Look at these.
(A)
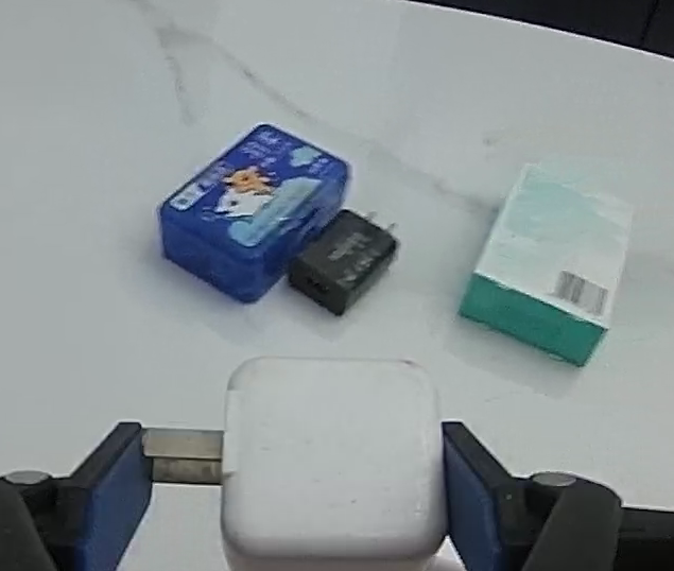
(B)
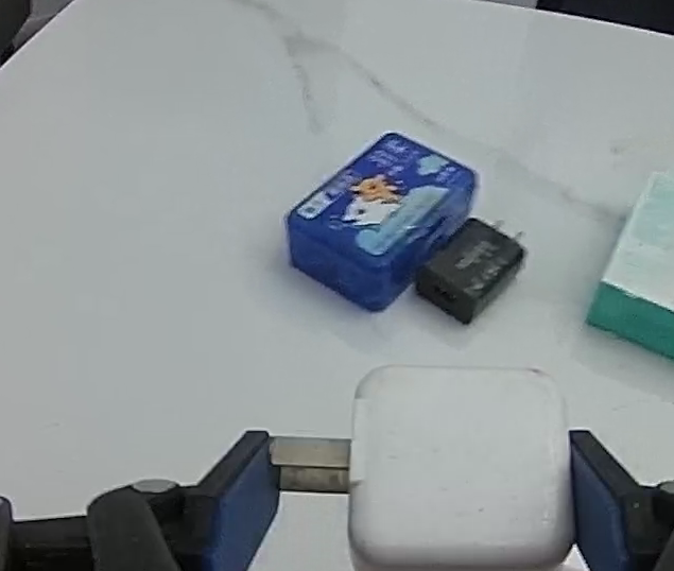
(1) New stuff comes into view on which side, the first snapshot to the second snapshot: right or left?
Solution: left
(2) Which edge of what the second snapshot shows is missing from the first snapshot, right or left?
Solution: left
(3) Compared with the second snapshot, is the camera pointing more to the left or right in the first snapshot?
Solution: right
